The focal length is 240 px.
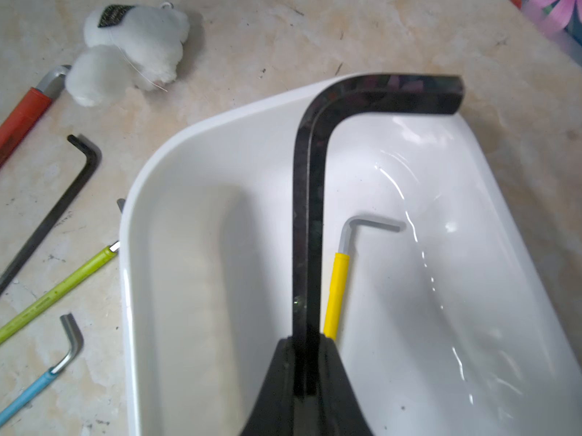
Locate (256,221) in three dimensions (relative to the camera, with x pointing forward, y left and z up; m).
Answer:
(0.173, 0.024, -0.002)

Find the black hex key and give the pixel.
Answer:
(309, 189)

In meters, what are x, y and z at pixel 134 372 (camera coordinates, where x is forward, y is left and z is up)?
(0.104, 0.065, -0.060)

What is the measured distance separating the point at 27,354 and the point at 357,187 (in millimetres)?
260

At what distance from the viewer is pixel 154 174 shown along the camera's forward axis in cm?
11.7

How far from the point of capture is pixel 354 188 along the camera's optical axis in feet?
0.545

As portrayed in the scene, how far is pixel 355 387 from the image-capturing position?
144 mm

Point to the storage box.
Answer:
(183,263)

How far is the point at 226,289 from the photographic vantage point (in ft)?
0.544

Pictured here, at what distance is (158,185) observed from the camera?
0.397ft

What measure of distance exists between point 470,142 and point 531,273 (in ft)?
0.171

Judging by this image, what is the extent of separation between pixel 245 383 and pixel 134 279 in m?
0.091

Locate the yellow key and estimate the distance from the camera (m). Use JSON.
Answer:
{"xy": [336, 287], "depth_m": 0.149}

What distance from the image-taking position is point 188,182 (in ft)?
0.435

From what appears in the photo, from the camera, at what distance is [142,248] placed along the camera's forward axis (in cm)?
12.1

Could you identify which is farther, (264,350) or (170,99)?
(170,99)

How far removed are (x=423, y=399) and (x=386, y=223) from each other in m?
0.094

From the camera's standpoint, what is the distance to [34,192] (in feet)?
0.680

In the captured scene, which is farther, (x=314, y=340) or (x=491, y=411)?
(x=491, y=411)
